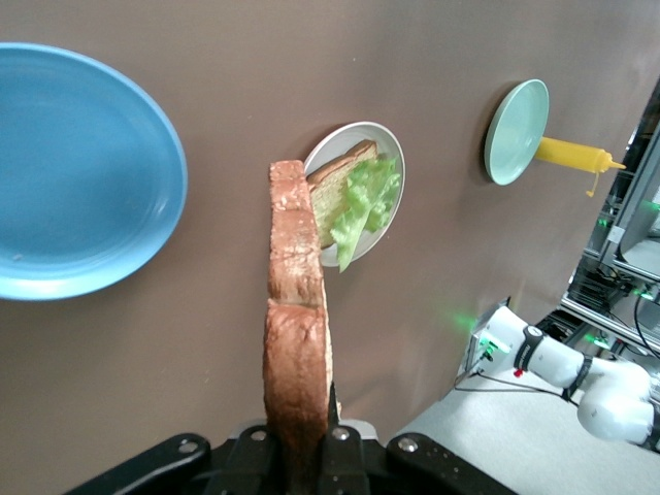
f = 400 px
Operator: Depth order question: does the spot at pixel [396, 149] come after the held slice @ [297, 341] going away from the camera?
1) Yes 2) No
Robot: 1) Yes
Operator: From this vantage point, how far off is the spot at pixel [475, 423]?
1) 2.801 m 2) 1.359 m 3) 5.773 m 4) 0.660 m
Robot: 2) 1.359 m
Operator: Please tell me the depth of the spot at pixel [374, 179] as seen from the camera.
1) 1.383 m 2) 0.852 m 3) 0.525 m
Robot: 3) 0.525 m
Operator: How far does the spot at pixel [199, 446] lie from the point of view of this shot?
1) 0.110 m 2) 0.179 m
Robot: 1) 0.110 m
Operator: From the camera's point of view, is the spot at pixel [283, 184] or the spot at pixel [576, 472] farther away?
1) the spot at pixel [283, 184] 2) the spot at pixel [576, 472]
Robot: 2) the spot at pixel [576, 472]
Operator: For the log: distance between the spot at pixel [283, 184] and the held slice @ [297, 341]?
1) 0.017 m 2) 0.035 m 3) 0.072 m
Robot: 3) 0.072 m
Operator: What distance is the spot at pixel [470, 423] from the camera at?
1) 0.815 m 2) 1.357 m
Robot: 2) 1.357 m
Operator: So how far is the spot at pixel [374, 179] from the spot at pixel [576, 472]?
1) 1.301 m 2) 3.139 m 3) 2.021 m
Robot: 1) 1.301 m
